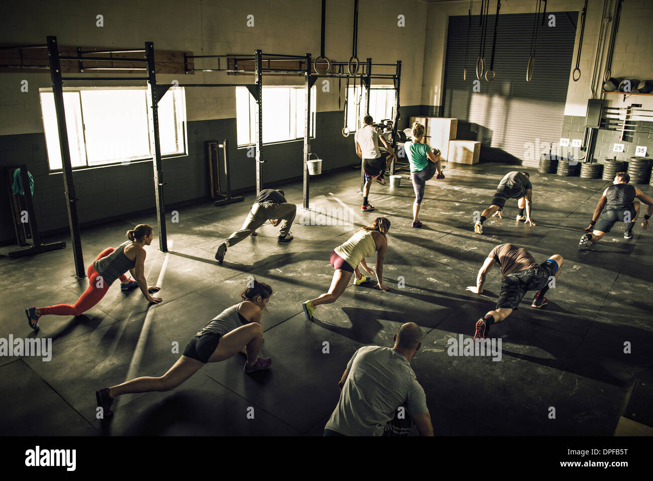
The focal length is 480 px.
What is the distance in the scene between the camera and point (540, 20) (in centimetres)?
1356

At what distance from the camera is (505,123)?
14.8m

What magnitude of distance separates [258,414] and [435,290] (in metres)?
3.14

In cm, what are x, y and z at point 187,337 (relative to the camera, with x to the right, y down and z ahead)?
(-144, 99, 491)

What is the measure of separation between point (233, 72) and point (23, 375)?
20.8 feet

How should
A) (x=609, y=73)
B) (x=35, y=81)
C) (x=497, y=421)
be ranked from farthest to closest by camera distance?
1. (x=609, y=73)
2. (x=35, y=81)
3. (x=497, y=421)

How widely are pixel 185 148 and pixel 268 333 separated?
5583mm

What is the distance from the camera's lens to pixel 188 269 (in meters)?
6.62

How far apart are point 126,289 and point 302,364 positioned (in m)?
2.74

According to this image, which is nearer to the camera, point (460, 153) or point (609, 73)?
point (609, 73)

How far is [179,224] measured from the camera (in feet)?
28.2

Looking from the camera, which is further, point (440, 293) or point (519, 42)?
point (519, 42)

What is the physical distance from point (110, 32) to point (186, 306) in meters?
5.02

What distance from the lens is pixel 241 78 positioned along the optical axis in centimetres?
1000

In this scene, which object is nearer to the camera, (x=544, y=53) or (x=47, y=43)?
(x=47, y=43)

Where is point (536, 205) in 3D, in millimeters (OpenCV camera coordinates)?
(4505, -744, 10242)

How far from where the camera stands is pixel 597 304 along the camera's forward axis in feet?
19.2

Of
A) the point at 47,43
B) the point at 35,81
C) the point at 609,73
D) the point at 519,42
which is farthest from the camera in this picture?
the point at 519,42

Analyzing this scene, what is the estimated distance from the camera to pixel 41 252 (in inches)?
277

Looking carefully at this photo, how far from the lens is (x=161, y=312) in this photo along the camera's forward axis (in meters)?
5.43

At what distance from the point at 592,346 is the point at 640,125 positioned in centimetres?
985

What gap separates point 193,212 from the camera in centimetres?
928

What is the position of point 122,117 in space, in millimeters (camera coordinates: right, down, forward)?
(-3556, -2143, 8305)
